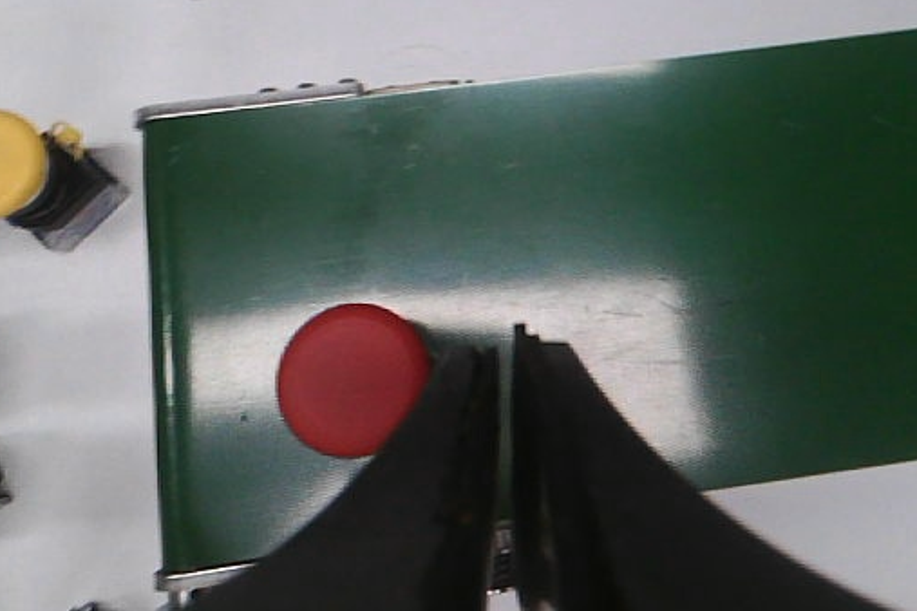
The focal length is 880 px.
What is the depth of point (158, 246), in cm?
30.0
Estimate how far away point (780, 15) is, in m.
0.391
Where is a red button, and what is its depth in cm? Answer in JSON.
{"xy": [353, 366], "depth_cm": 25.7}
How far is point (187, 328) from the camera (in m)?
0.295
